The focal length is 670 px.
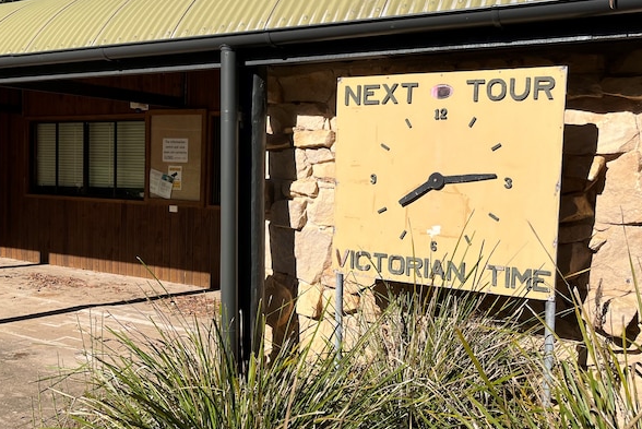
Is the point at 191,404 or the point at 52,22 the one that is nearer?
the point at 191,404

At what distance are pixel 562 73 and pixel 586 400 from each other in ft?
5.74

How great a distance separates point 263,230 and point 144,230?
191 inches

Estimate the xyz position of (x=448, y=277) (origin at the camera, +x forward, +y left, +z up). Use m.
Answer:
(3.63, -0.67, -0.33)

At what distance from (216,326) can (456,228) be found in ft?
4.55

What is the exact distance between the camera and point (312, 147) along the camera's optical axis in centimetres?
449

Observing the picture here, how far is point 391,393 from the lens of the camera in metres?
2.79

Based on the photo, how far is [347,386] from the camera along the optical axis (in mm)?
2837

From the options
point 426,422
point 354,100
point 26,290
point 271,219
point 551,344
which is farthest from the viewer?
point 26,290

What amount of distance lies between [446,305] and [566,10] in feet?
4.99

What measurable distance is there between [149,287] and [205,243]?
885mm

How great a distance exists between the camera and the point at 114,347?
5405 millimetres

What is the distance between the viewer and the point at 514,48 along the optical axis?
3.65 meters

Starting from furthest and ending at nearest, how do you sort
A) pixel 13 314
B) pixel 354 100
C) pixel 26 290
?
pixel 26 290 > pixel 13 314 > pixel 354 100

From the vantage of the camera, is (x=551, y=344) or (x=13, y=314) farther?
(x=13, y=314)

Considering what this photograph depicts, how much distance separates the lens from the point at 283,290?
4.68m

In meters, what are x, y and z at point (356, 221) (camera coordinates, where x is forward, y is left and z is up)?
(3.98, -0.21, -0.04)

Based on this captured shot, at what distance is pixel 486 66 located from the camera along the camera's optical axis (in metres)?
3.90

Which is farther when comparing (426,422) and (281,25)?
(281,25)

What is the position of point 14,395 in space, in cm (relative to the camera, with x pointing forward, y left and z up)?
(444, 208, -123)

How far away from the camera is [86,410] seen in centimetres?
289

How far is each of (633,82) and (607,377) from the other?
1.87m

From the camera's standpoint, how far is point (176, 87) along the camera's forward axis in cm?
842
